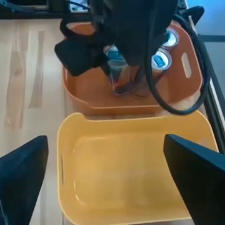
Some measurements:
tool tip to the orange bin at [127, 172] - 35.2 cm
